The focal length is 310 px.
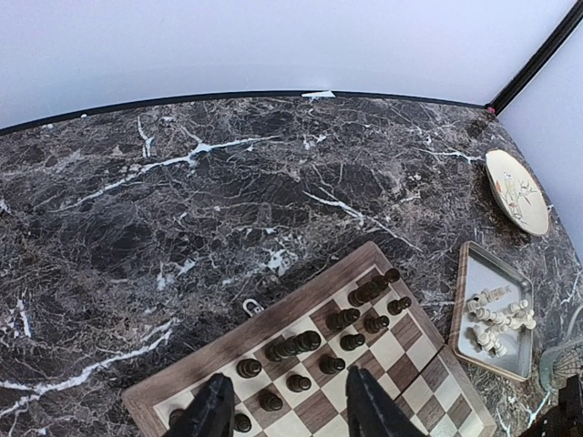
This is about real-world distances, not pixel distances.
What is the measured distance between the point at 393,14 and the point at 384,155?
0.226 m

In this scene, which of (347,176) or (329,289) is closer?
(329,289)

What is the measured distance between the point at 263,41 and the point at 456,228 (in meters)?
0.382

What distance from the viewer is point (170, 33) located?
12.48 inches

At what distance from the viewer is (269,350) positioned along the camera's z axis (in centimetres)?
24.7

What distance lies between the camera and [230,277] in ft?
0.972

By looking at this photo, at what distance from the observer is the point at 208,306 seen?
27.7cm

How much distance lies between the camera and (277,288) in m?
0.304

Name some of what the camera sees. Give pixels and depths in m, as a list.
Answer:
- small cream floral plate (516, 191): 0.501 m
- tray (463, 305): 0.334 m
- dark chessmen (301, 346): 0.222 m

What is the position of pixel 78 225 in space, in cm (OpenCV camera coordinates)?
(-21.1, 0.6, 27.5)

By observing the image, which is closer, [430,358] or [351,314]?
[351,314]

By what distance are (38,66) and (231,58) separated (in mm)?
259

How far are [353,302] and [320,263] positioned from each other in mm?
62

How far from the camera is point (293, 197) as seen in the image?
360 mm

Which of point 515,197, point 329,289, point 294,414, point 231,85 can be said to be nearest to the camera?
point 294,414

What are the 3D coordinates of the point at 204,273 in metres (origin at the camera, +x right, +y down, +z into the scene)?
(-0.076, 0.052, 0.291)

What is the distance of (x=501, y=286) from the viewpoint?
38.8 cm

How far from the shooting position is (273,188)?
359mm
